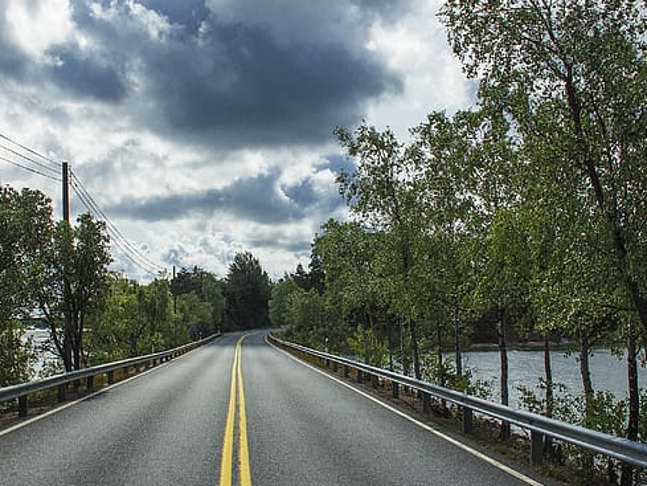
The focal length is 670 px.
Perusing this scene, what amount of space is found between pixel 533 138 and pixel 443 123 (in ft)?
33.9

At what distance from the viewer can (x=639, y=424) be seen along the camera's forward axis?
40.3ft

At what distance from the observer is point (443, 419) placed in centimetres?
1431

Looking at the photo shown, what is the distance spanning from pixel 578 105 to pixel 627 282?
2.66 metres

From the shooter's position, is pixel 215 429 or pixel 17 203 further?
pixel 17 203

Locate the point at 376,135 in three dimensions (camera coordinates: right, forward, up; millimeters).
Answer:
(1769, 23987, 3724)

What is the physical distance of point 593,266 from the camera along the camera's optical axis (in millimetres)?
10055

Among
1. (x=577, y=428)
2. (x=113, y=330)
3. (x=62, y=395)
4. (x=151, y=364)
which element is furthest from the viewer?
(x=113, y=330)

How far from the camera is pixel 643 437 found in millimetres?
12195

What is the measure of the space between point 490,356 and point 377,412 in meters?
56.7

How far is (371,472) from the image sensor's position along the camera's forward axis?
323 inches

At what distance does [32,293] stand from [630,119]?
18.2m

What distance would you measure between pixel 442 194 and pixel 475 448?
12.4 meters

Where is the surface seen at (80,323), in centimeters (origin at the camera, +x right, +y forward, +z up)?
(-939, 2491, -311)

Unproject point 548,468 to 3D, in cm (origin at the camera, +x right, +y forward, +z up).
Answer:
(293, 920, -297)

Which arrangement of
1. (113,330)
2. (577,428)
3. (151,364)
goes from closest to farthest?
(577,428) < (151,364) < (113,330)

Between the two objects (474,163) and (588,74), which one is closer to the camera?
(588,74)

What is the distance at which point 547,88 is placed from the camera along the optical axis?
10738 millimetres

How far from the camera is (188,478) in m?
7.58

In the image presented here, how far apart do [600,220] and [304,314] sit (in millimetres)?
54008

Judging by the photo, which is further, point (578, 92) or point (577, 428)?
point (578, 92)

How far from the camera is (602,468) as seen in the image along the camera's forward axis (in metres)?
12.5

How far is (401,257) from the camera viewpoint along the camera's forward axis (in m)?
22.9
